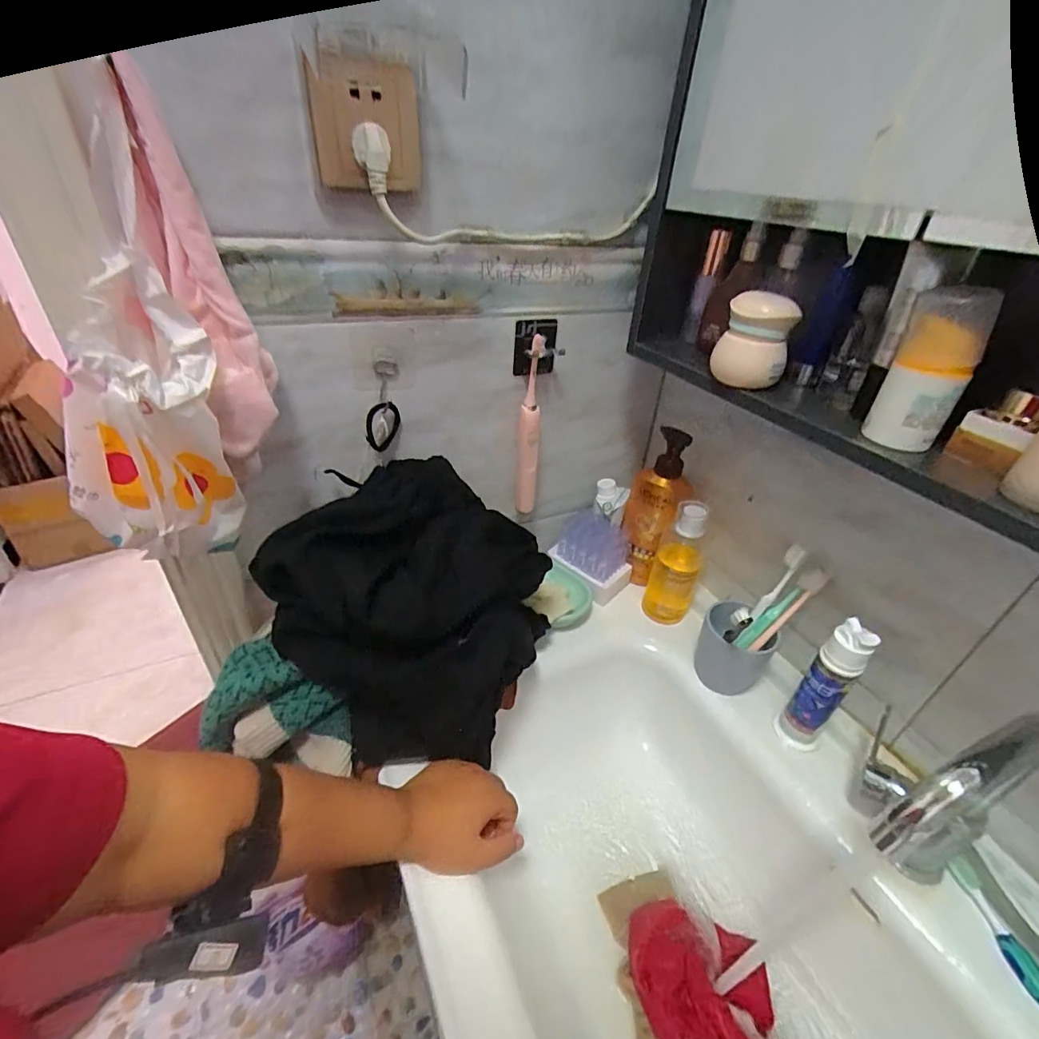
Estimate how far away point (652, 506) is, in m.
0.655
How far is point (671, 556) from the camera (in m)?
0.628
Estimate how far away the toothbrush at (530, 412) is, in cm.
63.0
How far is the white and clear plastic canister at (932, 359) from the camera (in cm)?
35.7
